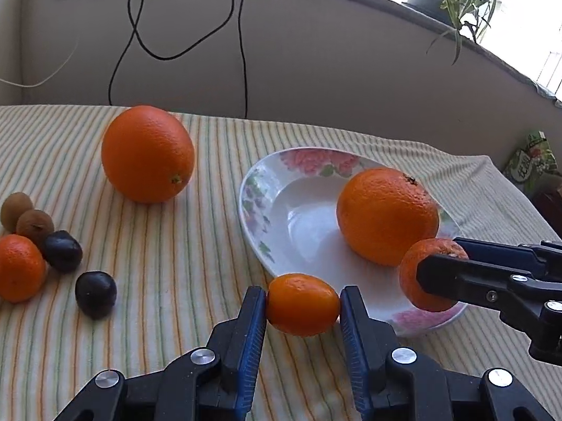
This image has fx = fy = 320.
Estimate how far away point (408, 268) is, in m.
0.132
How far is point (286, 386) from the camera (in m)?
0.142
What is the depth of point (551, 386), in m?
0.172
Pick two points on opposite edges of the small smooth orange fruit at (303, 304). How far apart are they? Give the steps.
Actual span: about 2.2 cm
Endpoints: (301, 337), (305, 275)
Span in pixels = sqrt((305 - 301)^2 + (337 - 275)^2) = 62 px
